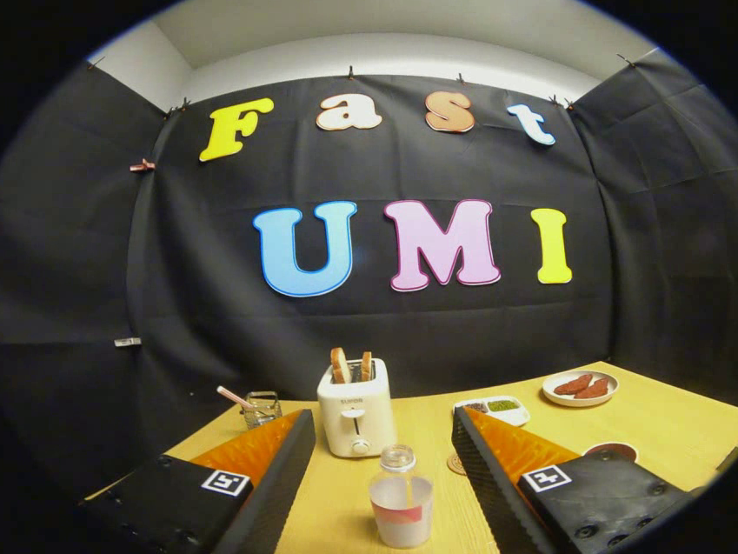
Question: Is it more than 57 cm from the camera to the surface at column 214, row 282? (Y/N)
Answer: Y

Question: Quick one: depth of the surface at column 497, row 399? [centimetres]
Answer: ~54.9 cm

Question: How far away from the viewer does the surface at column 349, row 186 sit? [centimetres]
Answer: ~81.1 cm

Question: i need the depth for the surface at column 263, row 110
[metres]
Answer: ~0.840 m

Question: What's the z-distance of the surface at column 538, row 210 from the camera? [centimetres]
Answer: ~83.4 cm

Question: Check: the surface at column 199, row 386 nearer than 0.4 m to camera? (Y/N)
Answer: N

